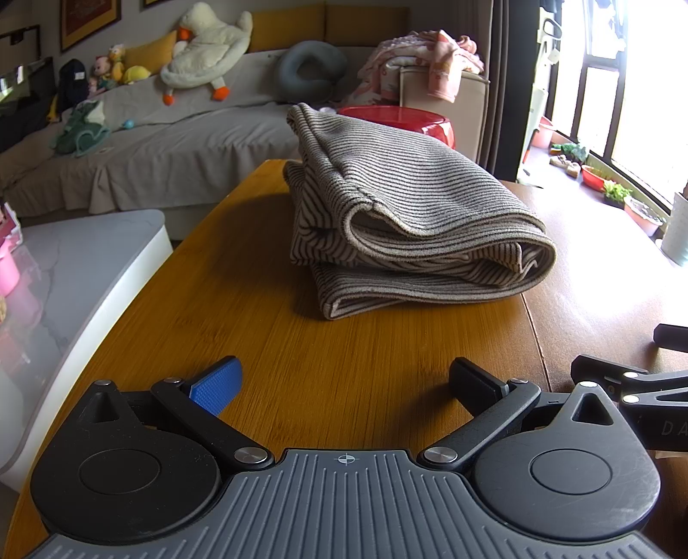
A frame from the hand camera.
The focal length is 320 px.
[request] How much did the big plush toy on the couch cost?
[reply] The photo doesn't show what the plush toy cost.
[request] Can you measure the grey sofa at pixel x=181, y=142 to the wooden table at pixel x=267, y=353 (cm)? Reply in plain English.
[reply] I'd say 103.3 cm.
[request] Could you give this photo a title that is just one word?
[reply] Laundry
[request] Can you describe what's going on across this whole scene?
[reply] A dark gripper reaches over a wooden surface where a striped, folded piece of fabric is lying. Behind it is a living room with a covered sofa holding plush toys and cushions. Bright light comes in through windows on the right, where potted plants sit on the floor.
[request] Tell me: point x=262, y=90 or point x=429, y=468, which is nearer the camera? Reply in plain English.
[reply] The nearer one is point x=429, y=468.
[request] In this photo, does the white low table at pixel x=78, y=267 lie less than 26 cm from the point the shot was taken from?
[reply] No.
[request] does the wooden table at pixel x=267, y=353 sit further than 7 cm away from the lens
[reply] Yes.
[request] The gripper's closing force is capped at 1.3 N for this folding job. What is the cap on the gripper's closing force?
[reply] 1.3 N
